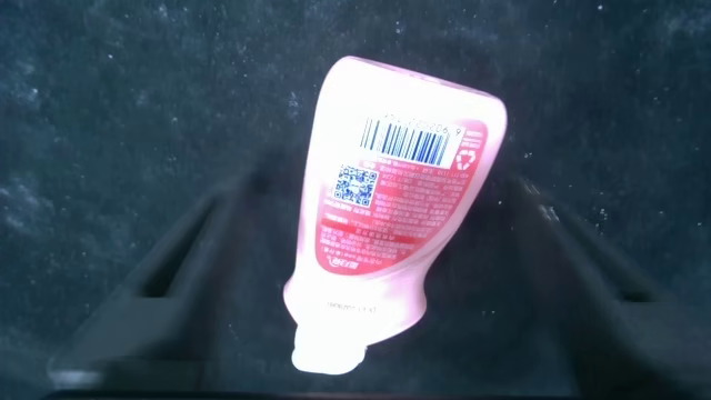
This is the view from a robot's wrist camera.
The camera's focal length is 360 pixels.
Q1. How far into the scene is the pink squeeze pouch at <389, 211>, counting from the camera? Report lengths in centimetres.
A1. 10.6cm

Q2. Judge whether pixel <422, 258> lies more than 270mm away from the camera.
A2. no

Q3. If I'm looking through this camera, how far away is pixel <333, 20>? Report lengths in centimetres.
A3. 10.5cm

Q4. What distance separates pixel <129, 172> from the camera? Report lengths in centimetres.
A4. 12.3cm

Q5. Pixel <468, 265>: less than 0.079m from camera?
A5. no

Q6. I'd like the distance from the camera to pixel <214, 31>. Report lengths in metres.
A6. 0.106m

